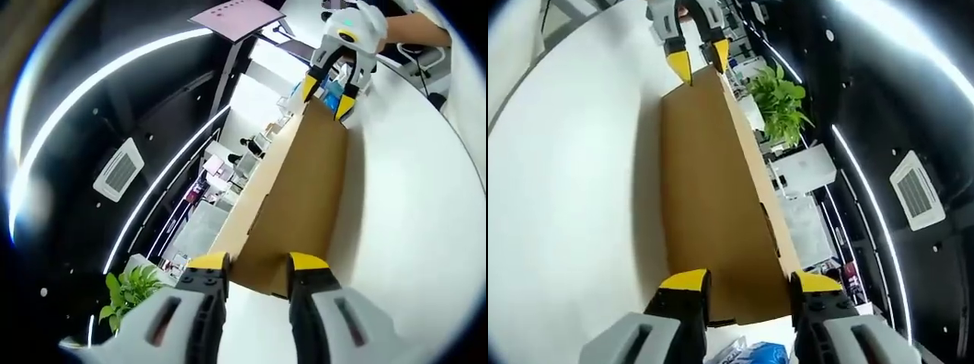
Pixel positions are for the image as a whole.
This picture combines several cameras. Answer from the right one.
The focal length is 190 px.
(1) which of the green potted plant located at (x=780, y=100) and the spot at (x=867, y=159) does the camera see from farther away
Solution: spot at (x=867, y=159)
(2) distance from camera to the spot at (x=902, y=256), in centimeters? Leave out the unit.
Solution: 234.2
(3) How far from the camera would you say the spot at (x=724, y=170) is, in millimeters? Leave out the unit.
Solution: 155
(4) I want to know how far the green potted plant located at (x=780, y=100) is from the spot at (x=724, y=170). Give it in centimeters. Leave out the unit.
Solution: 64.2
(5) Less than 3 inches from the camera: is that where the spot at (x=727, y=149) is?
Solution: no
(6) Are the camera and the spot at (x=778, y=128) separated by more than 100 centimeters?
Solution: no
